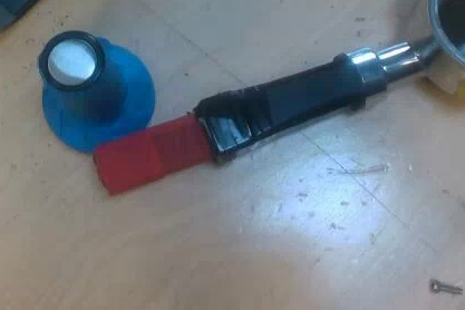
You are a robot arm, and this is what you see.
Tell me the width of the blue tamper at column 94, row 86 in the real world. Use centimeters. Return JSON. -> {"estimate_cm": 4.8}
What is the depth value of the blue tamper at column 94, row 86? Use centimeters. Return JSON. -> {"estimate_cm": 24.8}
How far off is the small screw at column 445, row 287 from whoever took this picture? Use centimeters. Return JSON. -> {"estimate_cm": 29.0}
